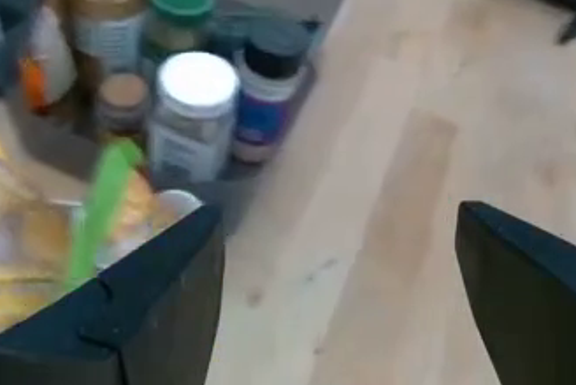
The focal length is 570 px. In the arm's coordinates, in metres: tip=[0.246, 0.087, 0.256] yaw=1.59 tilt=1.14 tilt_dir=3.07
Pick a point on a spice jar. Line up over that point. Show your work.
Spice jar: pixel (195, 106)
Where the gripper would land: below the image
Offset right in the image ≈ -0.034 m
Offset up in the image ≈ 0.173 m
Image right, in the arm's axes = (cos(yaw), sin(yaw)) = (cos(1.59), sin(1.59)) = (-0.019, 1.000)
Image up, in the arm's axes = (-sin(yaw), cos(yaw)) = (-1.000, -0.019)
Move = offset right × image right + offset up × image up = -0.034 × (-0.019, 1.000) + 0.173 × (-1.000, -0.019) = (-0.172, -0.037) m
New position = tip + move = (0.246, 0.087) + (-0.172, -0.037) = (0.074, 0.050) m
Length of the move = √((-0.172)² + (-0.037)²) = 0.176 m
Lined up before moving (within 0.02 m)? 0.176 ≥ 0.02, so no
